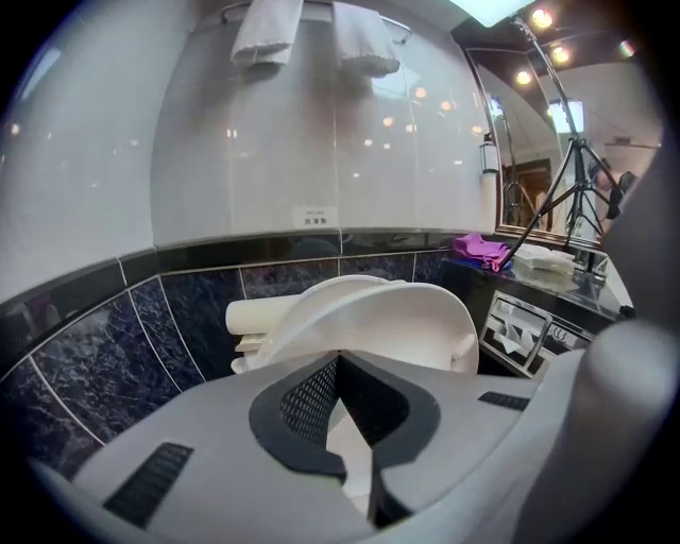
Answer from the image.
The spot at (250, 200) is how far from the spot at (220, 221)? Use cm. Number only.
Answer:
8.0
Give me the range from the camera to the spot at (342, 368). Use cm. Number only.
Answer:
9.7
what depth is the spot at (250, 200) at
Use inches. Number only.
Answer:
11.9
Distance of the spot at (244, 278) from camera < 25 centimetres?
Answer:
no
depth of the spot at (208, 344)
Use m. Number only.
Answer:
0.355
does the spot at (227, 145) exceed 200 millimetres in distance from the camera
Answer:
yes
